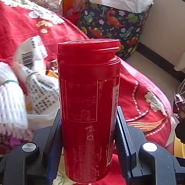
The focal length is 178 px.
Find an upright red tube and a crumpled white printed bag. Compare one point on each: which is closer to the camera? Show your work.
Upright red tube: at (89, 108), depth ≈ 8.5 cm
Crumpled white printed bag: at (35, 88), depth ≈ 22.0 cm
Comparison: 8.5 < 22.0
Answer: upright red tube
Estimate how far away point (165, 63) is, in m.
1.54
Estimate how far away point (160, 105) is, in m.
0.38
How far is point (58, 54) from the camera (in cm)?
8.5
